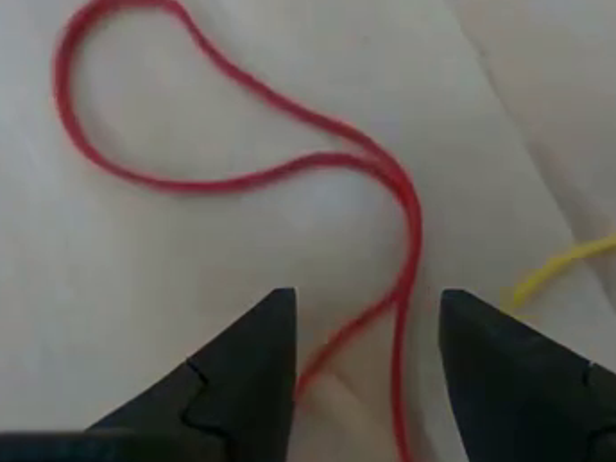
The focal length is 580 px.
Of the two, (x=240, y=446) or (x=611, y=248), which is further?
(x=611, y=248)

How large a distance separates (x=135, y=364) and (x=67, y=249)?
26 mm

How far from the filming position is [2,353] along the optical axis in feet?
0.372

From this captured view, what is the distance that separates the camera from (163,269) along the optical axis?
4.52 inches

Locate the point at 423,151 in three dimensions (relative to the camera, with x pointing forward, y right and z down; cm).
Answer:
(11.7, 2.3, -1.6)

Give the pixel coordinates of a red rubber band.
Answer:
[276,154]

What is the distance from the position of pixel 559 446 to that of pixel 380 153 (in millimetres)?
67

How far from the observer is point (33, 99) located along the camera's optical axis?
11.9 cm

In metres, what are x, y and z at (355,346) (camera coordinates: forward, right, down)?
(0.113, 0.009, 0.022)

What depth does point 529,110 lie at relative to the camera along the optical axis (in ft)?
0.388

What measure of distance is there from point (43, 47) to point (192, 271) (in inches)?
2.22

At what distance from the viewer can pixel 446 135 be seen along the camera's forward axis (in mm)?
118

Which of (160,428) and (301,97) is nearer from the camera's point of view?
(160,428)

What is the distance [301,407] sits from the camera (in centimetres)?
11.2

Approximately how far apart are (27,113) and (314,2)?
6.3 centimetres

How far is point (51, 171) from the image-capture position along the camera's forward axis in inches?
4.60

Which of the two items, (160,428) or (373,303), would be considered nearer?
(160,428)

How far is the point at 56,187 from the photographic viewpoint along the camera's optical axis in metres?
0.117
